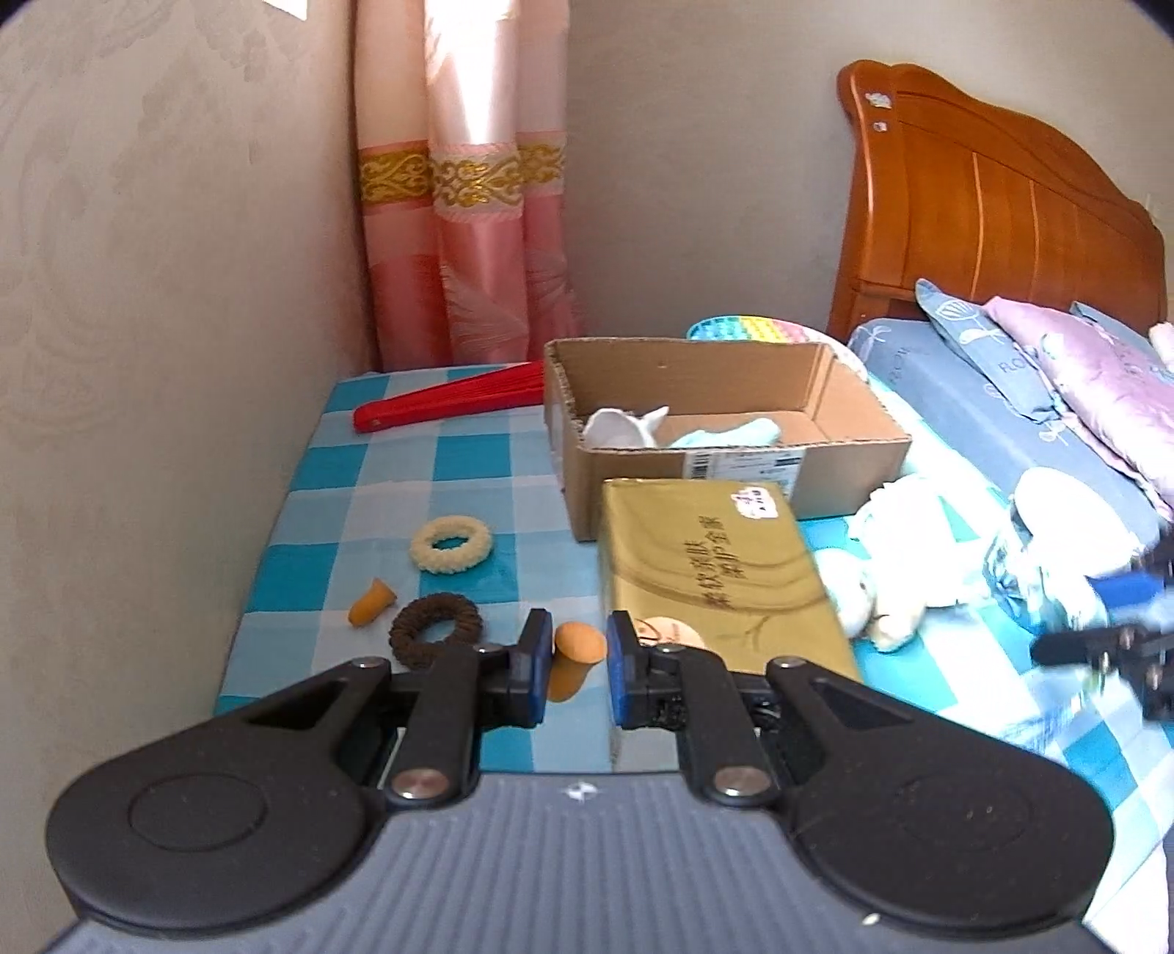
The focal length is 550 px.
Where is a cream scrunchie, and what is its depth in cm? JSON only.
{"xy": [478, 541], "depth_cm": 30.8}
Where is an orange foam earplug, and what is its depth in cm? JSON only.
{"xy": [381, 594], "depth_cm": 27.2}
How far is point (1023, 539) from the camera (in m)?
0.256
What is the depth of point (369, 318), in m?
0.603
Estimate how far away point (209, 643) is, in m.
0.228
